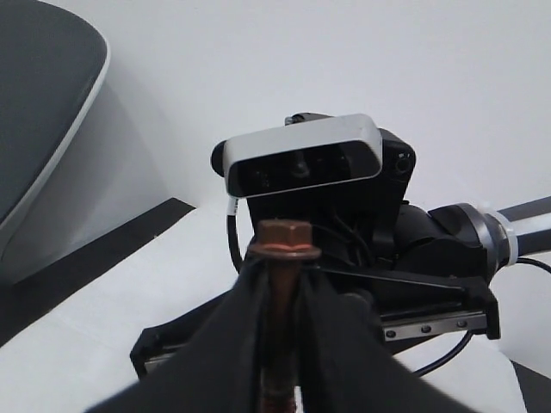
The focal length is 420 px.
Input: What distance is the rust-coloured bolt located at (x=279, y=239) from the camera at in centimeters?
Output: Depth: 10.4 centimeters.
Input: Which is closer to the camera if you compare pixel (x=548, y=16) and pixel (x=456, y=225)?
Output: Looks like pixel (x=456, y=225).
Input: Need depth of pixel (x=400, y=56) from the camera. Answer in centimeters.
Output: The depth is 59.1 centimeters.
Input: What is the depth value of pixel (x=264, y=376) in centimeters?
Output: Maybe 10.7 centimeters.
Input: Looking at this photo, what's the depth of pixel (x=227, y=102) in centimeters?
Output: 68.1 centimeters or so.
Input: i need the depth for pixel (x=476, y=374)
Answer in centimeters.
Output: Pixel (x=476, y=374) sits about 59.9 centimeters away.
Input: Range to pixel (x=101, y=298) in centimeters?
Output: About 46.5 centimeters from the camera.
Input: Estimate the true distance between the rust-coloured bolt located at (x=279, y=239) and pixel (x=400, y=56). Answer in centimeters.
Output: My estimate is 55.2 centimeters.
